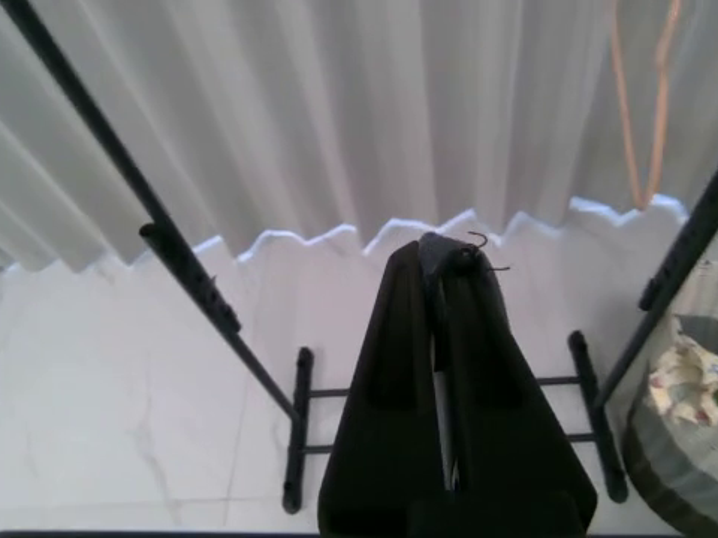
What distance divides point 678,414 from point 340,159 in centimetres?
93.6

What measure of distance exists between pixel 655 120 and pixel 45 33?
125.0 cm

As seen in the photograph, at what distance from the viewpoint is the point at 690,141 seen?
3.985ft

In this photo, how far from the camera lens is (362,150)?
4.227 feet

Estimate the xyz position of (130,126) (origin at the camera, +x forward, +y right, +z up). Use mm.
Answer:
(1228, -561, 354)

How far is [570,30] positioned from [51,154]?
1277mm

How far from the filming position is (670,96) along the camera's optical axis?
1.10m

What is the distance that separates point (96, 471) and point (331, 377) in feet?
2.00

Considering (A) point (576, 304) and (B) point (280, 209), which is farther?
(B) point (280, 209)

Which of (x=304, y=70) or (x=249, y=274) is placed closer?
(x=304, y=70)

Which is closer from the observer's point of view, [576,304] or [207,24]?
[207,24]

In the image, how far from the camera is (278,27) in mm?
1041

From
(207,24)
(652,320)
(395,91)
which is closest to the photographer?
(652,320)

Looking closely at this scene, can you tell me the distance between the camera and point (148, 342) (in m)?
1.42

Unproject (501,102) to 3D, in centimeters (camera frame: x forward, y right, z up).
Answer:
(113.4, 33.9, 39.5)

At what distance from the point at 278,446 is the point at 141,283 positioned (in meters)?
0.72

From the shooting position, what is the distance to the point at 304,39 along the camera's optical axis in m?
1.05

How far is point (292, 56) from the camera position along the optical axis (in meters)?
1.09

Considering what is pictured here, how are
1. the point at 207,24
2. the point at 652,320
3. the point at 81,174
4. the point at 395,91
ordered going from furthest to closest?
the point at 81,174, the point at 395,91, the point at 207,24, the point at 652,320

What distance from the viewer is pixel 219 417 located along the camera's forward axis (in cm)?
124.4

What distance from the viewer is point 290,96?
1.17 m

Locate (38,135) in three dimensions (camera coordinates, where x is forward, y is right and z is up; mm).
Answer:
(1232, -789, 331)

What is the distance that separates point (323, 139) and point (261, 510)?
0.90 metres
